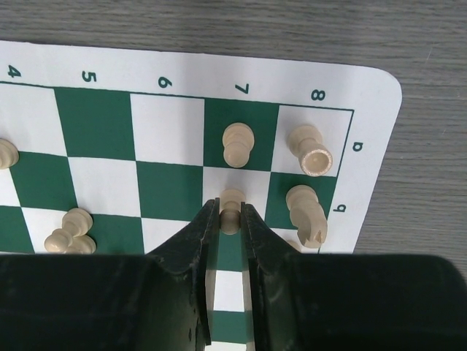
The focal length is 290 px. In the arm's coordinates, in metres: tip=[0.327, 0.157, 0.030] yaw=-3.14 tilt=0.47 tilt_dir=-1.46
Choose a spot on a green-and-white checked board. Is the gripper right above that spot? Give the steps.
Green-and-white checked board: pixel (115, 131)
Spot straight below the gripper: (229, 209)
Gap right in the picture ≈ -0.060 m
Gap up in the picture ≈ 0.037 m
Picture right, in the arm's axes = (cos(yaw), sin(yaw)) = (cos(-3.14), sin(-3.14)) = (-1.000, -0.002)
Picture up, in the arm's axes = (-sin(yaw), cos(yaw)) = (0.002, -1.000)
Move = gap right × picture right + gap up × picture up = -0.060 × (-1.000, -0.002) + 0.037 × (0.002, -1.000) = (0.060, -0.037) m
Target = tip + move = (0.327, 0.157) + (0.060, -0.037) = (0.387, 0.120) m
Length of the move = √(0.060² + (-0.037)²) = 0.070 m
Lined up (within 0.02 m)? 0.070 ≥ 0.02, so no
